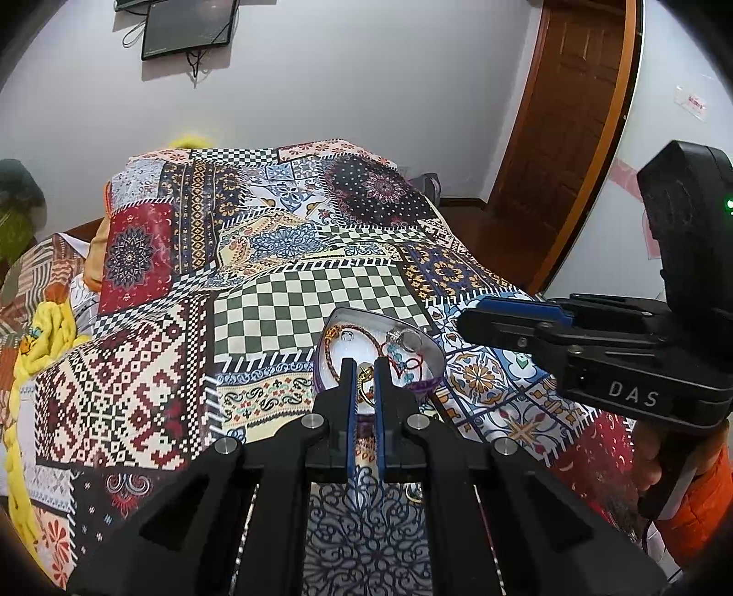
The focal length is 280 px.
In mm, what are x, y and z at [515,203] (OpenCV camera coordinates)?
(1065, -664, 1752)

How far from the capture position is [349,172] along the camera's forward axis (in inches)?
25.66

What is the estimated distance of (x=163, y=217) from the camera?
1.318 feet

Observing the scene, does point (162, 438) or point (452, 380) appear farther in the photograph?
point (452, 380)

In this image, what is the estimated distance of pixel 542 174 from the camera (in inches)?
57.93

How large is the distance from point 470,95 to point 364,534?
2.002m

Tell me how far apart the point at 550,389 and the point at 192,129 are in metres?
1.460

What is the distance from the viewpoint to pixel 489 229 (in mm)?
1930

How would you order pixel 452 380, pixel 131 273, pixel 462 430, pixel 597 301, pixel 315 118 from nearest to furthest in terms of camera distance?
pixel 597 301 → pixel 462 430 → pixel 452 380 → pixel 131 273 → pixel 315 118

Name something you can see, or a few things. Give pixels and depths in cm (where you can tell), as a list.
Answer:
- purple heart-shaped box (433, 355): 21.3 cm
- dark screen (188, 25)
- patchwork bedcover (293, 312): 25.4 cm
- orange sleeve (701, 504)
- brown wooden door (563, 119): 119.1 cm
- silver ring (403, 340)

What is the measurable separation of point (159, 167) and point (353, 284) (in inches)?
19.81

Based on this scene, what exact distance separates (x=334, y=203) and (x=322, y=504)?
21.98 inches

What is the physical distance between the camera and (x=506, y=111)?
5.089 feet

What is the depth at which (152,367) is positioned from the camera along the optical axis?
0.588 feet

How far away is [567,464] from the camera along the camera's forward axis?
0.142 m

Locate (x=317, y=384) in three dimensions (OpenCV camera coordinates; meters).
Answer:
(-0.033, 0.059, 0.179)

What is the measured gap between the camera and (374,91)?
1182 millimetres

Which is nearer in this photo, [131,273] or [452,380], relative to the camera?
[452,380]
